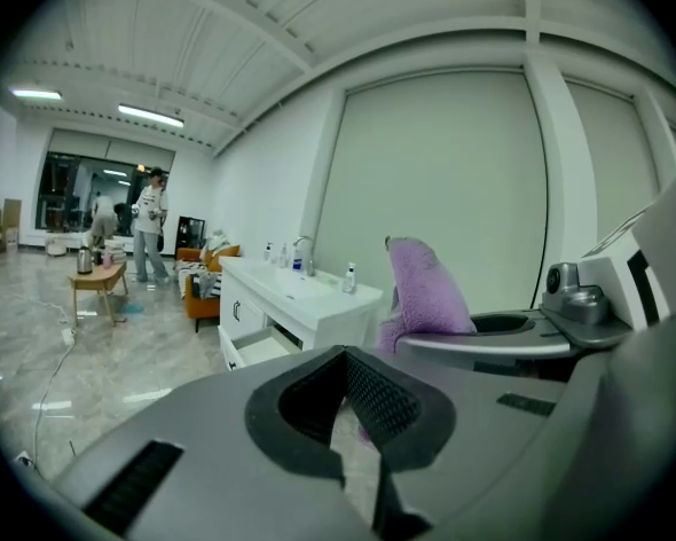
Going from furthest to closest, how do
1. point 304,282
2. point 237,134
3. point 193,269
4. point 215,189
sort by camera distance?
point 215,189 > point 237,134 > point 193,269 > point 304,282

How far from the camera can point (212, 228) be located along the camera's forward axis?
2.978m

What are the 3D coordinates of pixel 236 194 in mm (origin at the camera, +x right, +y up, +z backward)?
(-1514, 1117, -2235)

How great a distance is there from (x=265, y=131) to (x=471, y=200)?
2.565m

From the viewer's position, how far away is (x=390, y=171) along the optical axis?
1048 millimetres

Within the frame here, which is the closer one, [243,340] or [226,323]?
[243,340]

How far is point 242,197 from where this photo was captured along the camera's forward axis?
6.839ft

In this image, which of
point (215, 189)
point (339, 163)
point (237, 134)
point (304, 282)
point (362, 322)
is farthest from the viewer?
point (215, 189)

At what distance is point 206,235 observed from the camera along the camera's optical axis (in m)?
3.281

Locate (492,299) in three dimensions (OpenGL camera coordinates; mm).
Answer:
(803, -163, -721)

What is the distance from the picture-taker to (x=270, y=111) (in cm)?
186.6

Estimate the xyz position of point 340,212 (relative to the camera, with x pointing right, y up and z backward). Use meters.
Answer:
(0.021, 0.450, -1.298)

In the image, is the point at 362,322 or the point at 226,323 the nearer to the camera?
the point at 362,322

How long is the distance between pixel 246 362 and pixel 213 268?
1753 mm

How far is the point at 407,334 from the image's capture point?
4.10 inches

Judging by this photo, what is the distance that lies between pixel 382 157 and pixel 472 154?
60.4 cm

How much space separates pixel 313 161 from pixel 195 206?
3863 millimetres

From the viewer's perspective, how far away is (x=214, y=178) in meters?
3.295

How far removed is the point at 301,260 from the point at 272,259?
31.9 centimetres

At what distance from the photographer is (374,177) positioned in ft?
3.684

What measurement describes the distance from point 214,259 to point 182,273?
1.385ft

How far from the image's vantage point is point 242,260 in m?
1.178

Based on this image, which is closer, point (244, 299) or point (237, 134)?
point (244, 299)
